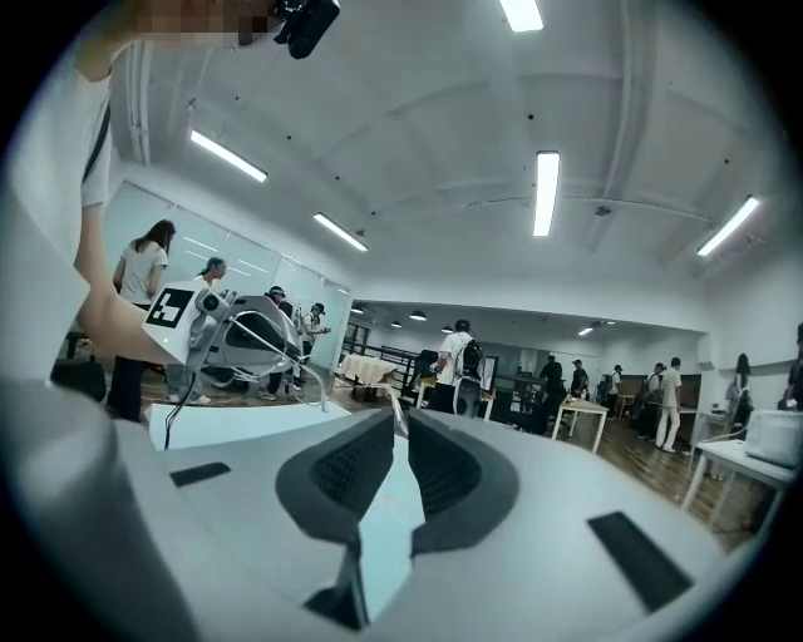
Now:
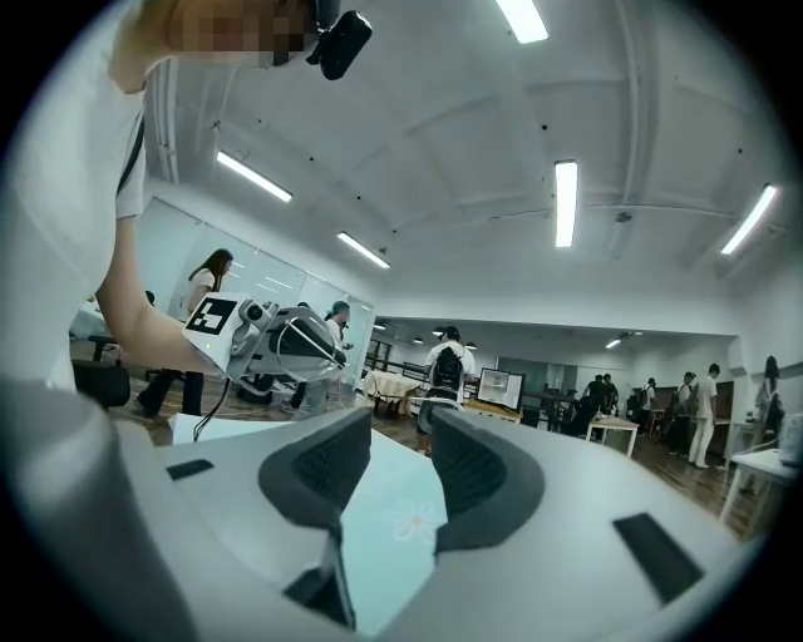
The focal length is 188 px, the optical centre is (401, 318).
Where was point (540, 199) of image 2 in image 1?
[520, 188]
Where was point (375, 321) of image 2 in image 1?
[353, 305]
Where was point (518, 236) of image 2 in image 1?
[497, 223]
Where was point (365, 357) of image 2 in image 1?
[343, 342]
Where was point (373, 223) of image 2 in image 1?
[351, 205]
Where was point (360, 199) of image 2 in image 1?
[339, 180]
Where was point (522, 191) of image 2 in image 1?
[503, 178]
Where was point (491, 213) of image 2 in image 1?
[471, 199]
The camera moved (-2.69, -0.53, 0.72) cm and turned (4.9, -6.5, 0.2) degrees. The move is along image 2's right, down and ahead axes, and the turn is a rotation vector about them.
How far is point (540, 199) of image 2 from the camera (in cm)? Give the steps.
Same point in image 1: (520, 188)
Lens distortion: too large to triangulate
Depth by eye ≈ 208.4 cm
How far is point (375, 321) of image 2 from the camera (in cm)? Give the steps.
Same point in image 1: (353, 305)
Lens distortion: small
Corrected for the turn = (353, 305) rotated by (-4.9, 6.5, -0.2) degrees = (375, 321)
Disparity in x = 375 - 375 = 0 px, too small to triangulate
Depth by eye ≈ 519.0 cm
